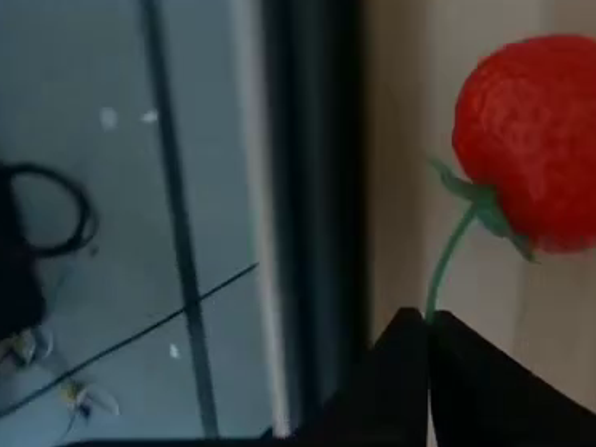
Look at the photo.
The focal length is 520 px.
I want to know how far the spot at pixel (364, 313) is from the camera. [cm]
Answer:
14.5
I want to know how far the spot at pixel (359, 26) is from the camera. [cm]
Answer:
12.5
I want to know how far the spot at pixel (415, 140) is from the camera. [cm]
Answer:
12.5
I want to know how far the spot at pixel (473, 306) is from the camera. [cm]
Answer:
12.6
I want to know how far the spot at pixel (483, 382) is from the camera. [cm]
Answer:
6.9
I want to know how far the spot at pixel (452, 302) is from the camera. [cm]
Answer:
13.0
